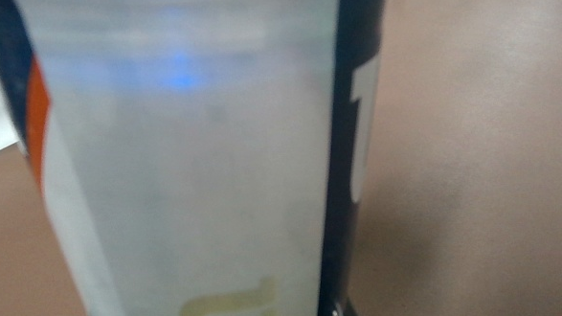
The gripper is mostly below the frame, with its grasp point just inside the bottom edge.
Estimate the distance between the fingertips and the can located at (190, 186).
About 11.4 centimetres straight-line.

